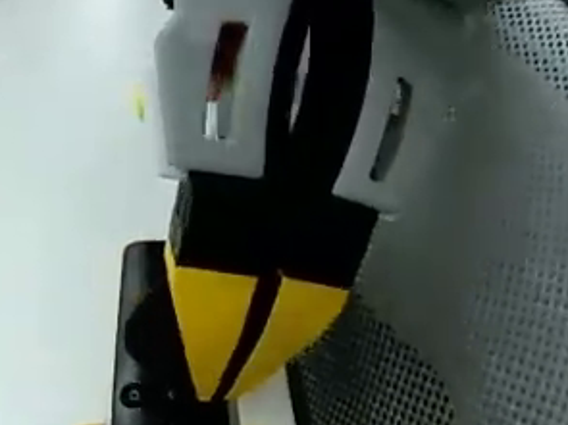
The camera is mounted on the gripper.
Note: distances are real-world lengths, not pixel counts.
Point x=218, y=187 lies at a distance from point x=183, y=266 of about 0.9 inches.
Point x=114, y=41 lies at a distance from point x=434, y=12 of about 14.1 inches.
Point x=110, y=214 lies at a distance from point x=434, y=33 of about 6.6 inches.
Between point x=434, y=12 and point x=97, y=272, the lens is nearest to point x=434, y=12.
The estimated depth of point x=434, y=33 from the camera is 3.8 inches.
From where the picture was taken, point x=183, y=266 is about 4.0 inches away.
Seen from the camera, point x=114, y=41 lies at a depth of 14.2 inches.
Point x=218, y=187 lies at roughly 3.8 inches from the camera.
